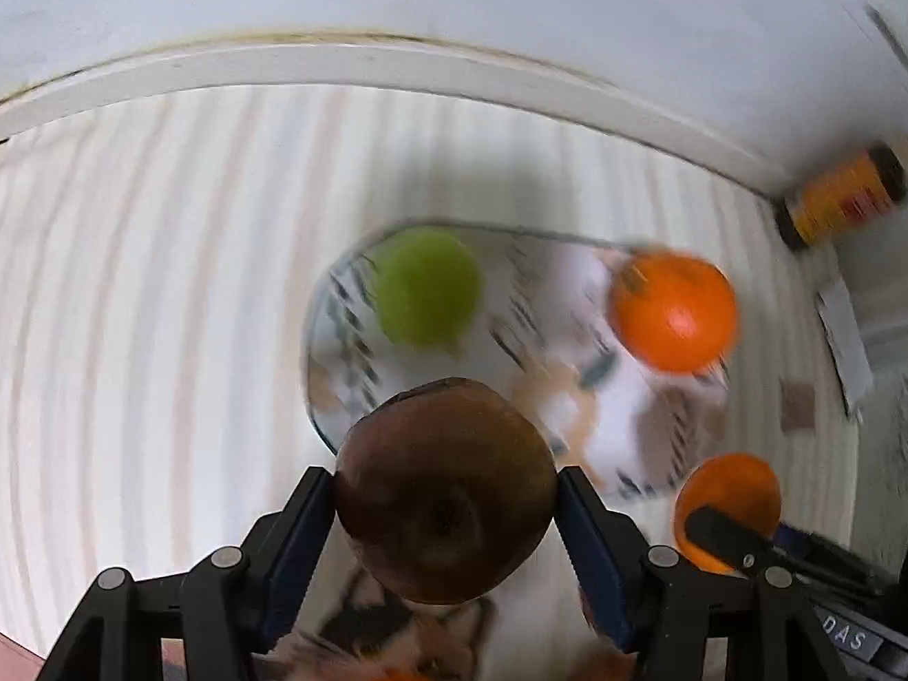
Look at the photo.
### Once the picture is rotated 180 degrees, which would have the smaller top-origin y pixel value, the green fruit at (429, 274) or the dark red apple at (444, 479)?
the dark red apple

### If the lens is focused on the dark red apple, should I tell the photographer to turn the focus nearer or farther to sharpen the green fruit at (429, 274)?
farther

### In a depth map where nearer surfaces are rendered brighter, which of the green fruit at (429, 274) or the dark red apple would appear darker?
the green fruit

